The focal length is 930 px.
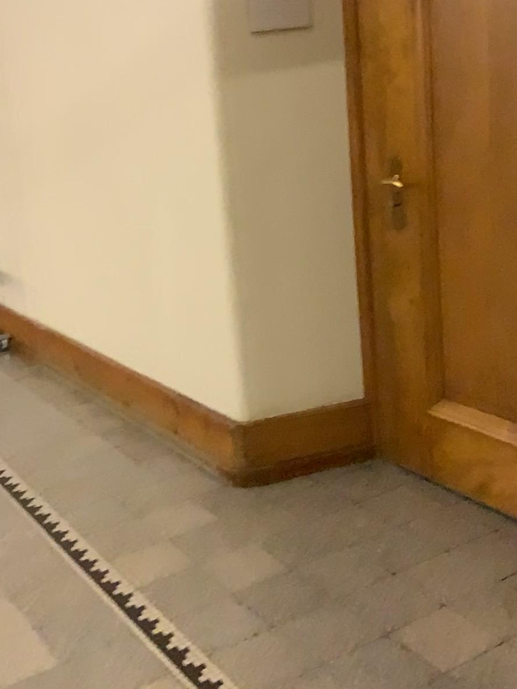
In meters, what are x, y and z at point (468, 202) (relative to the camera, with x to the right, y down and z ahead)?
(0.62, -0.42, 2.75)

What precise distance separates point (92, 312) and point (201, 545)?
1552mm

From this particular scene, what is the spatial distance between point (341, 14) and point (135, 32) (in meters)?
0.75

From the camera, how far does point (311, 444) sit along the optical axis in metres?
3.32

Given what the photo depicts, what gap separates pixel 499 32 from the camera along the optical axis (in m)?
2.49

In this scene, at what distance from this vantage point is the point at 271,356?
10.6ft

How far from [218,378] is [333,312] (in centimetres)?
46

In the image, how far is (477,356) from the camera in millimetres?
2854

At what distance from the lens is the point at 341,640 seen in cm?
238

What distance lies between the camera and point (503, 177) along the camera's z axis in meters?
2.60

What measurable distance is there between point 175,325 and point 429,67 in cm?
131

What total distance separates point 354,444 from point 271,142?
112 cm

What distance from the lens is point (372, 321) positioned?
10.8 feet

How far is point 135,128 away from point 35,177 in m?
1.15

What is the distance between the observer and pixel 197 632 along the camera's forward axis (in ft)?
8.06

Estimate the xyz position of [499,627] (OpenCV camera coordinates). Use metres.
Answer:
(0.59, 0.69, 2.38)

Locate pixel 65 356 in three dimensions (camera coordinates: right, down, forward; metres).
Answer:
(-0.94, 0.06, 4.53)

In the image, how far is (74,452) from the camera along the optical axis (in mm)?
3731
